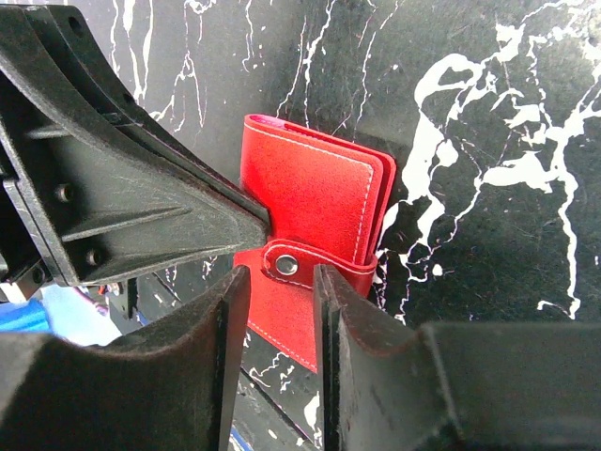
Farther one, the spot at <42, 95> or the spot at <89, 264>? the spot at <89, 264>
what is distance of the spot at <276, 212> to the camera about 6.4 inches
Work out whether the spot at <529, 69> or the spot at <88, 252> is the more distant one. the spot at <88, 252>
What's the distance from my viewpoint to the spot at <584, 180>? about 4.0 inches
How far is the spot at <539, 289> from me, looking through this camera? about 4.6 inches
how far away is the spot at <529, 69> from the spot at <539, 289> about 2.7 inches
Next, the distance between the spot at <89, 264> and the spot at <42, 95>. about 2.7 inches
